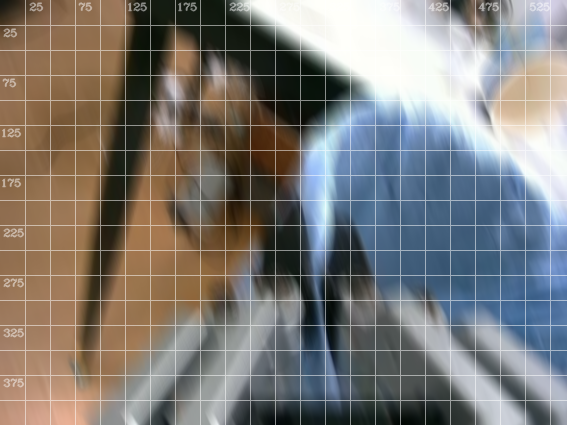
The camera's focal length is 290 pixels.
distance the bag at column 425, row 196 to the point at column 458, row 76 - 14.3 inches
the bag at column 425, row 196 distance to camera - 8.1 inches
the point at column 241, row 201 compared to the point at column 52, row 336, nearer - The point at column 52, row 336
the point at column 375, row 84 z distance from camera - 11.1 inches
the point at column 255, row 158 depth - 44.3 inches
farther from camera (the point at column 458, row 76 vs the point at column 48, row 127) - The point at column 48, row 127
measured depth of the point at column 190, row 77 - 57.7 inches
